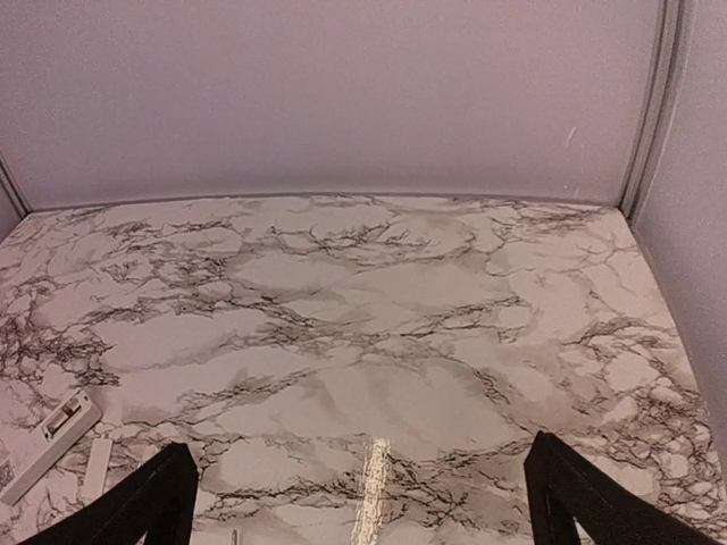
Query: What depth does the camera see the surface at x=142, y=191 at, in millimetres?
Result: Depth: 617 mm.
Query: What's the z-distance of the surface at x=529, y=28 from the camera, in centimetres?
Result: Its depth is about 36.1 cm.
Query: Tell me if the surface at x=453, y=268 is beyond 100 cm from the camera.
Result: nope
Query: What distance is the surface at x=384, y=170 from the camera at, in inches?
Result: The camera is 20.7 in from the surface at x=384, y=170.
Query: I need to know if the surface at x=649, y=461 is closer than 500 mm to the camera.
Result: yep
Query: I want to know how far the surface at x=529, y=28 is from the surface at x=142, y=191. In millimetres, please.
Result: It's about 646 mm.
